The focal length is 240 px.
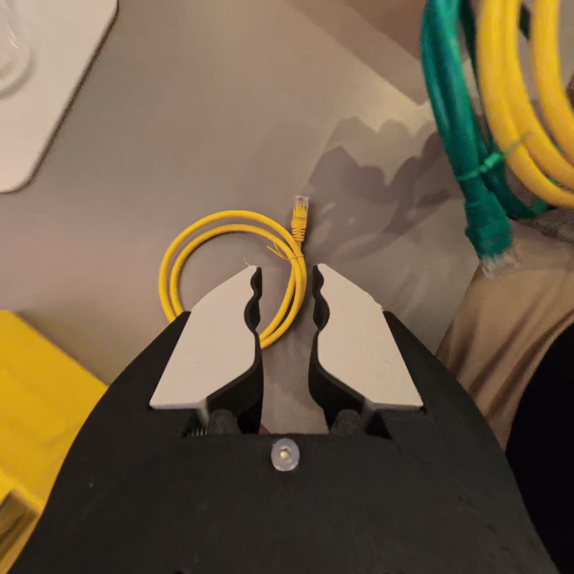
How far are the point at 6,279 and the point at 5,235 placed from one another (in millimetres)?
41

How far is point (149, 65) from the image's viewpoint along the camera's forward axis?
228 millimetres

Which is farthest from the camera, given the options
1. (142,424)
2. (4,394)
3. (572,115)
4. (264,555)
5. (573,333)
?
(573,333)

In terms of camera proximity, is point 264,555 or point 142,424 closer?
point 264,555

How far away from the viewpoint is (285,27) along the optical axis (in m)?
0.23

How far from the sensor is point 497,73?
0.278 ft

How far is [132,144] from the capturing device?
0.741 ft

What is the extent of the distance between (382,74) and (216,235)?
8.55 inches

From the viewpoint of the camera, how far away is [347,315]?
90mm

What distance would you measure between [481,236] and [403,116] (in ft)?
0.61

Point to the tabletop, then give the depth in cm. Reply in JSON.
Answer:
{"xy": [186, 140], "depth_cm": 22.6}

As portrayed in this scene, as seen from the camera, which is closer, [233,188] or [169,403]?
[169,403]

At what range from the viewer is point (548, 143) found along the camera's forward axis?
3.46 inches

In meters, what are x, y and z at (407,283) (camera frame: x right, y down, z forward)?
(0.110, -0.003, 0.221)

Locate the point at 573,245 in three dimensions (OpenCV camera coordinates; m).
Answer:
(0.324, -0.046, 0.272)

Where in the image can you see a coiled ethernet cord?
(231,273)

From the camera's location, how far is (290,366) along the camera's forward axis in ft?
0.72

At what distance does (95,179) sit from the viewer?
0.738 ft

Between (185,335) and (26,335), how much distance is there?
0.731ft
